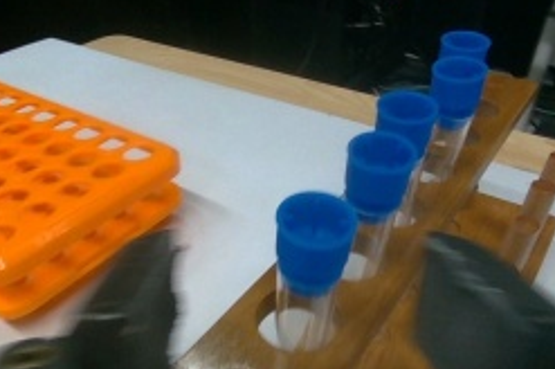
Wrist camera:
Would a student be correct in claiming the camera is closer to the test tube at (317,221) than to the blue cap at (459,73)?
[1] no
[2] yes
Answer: 2
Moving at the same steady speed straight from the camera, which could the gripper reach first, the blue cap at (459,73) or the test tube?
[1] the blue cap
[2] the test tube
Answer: 2
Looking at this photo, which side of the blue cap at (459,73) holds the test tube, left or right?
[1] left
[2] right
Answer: 1
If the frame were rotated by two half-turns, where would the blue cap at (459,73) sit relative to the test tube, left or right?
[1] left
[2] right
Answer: 2
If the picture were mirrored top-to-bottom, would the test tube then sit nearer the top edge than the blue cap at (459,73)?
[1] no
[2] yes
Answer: 2
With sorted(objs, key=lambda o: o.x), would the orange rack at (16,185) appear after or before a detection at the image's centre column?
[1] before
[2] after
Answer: 1
